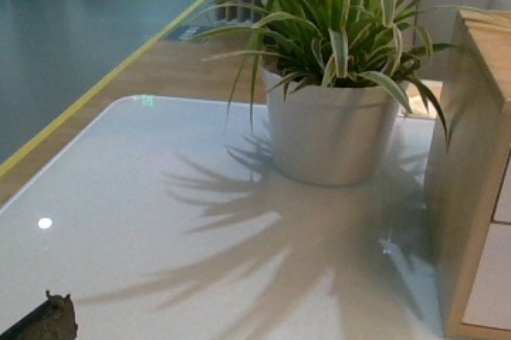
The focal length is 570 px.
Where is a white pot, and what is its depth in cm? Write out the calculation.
Position in the image: (328, 132)
Edge pixels: (269, 124), (386, 141)
Size in the image = √((386 − 269)² + (141 − 124)²) = 118 px
Real size ≈ 13.5 cm
Depth = focal length × real size / size in the image = 570 × 13.5 / 118 = 65.2 cm
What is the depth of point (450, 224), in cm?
48.2
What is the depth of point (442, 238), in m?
0.515
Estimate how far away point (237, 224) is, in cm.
60.9
